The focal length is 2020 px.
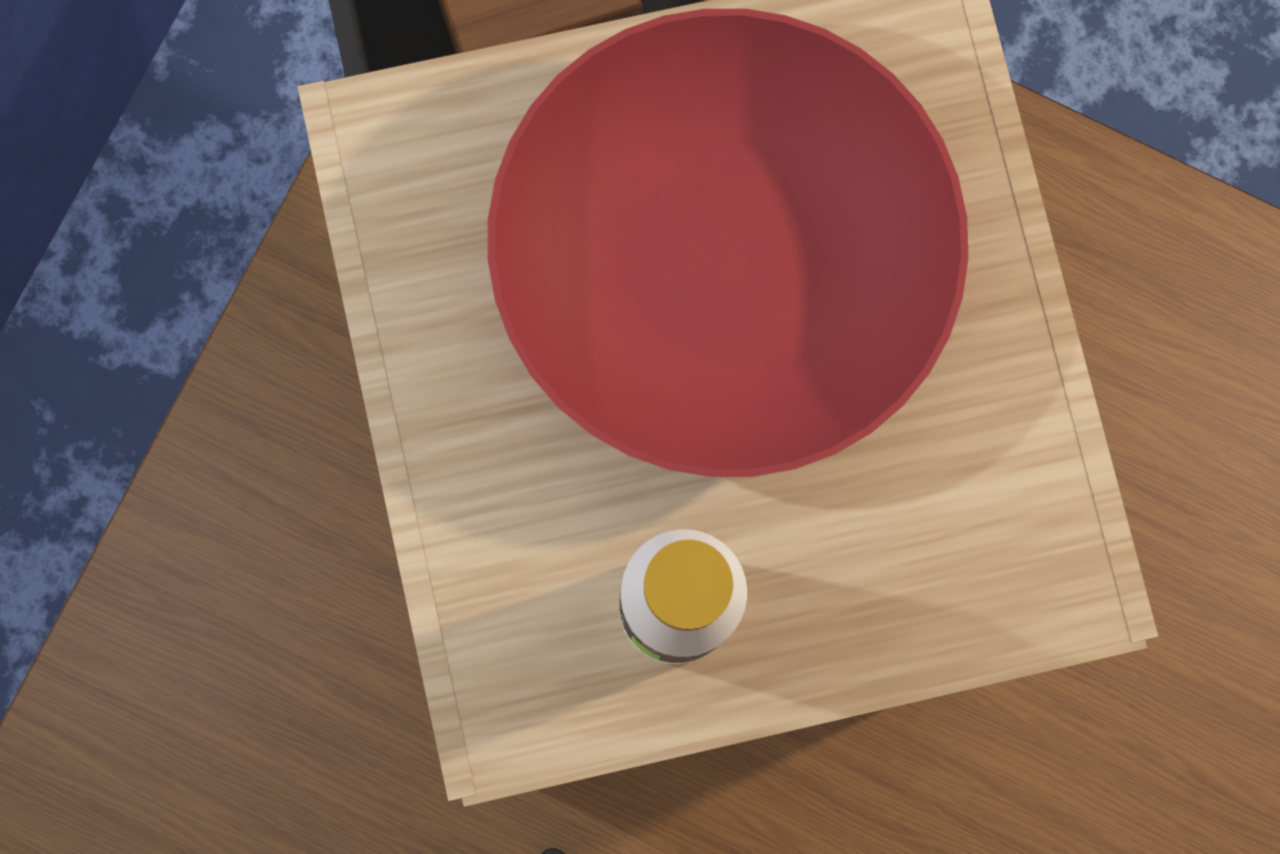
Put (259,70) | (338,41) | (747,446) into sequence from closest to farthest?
(747,446), (338,41), (259,70)

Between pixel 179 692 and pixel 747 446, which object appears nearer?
pixel 747 446

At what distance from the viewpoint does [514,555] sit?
79.9 centimetres

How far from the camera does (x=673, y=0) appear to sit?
0.94 meters

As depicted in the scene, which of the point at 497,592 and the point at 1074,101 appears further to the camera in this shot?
the point at 1074,101

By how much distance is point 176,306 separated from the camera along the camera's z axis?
1.94 m

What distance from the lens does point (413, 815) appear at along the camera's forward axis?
1275 mm

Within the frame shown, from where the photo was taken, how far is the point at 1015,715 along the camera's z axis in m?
1.29

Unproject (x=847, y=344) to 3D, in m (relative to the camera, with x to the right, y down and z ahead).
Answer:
(0.083, -0.033, 0.805)

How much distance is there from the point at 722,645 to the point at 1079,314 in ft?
2.03

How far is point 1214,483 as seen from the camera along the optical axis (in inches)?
51.87

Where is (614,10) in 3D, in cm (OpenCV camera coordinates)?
(-1.1, -18.2, 87.9)

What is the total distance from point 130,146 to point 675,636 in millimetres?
1413

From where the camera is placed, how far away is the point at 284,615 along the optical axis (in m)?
1.29

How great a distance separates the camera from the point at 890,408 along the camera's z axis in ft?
2.52

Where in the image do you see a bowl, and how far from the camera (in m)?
(727, 242), 0.816 m

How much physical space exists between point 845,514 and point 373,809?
1.878 ft

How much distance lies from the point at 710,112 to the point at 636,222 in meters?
0.05
